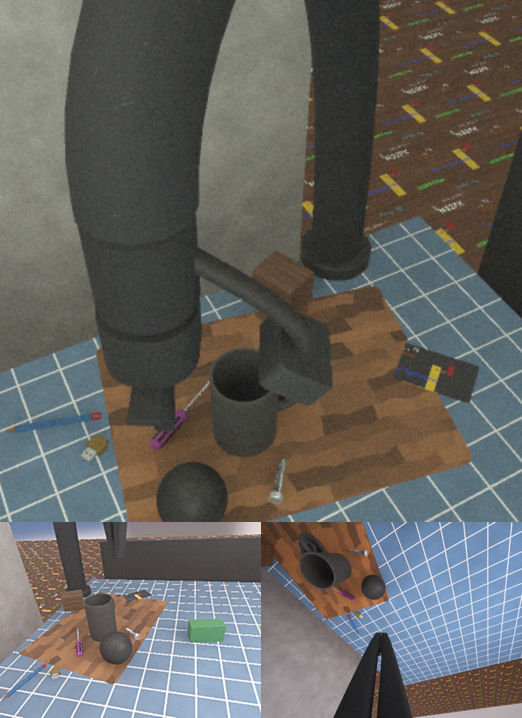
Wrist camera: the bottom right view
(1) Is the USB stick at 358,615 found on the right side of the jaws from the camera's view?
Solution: No
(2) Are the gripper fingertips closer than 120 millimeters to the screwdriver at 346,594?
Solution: No
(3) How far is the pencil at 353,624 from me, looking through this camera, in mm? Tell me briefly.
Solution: Close to 374 millimeters.
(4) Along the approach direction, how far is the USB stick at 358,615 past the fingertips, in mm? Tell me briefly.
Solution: Around 217 millimeters to go.
